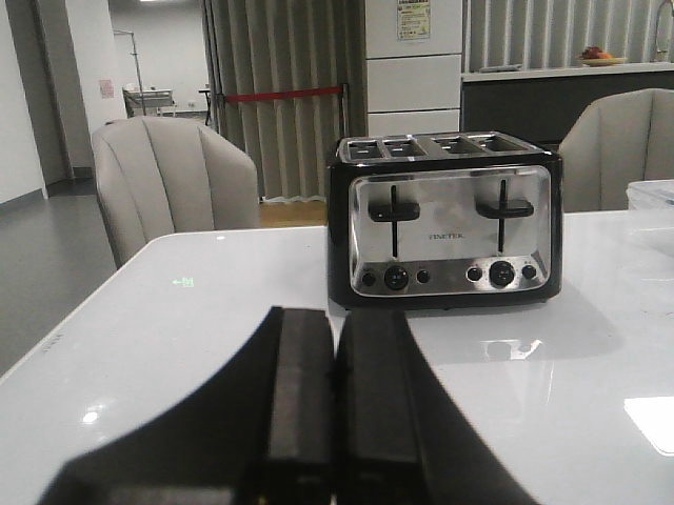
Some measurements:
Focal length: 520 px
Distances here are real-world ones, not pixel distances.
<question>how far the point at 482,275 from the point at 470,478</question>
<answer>approx. 0.523 meters</answer>
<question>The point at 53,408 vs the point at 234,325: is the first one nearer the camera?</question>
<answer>yes</answer>
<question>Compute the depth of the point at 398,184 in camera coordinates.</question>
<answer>approx. 0.548 meters</answer>
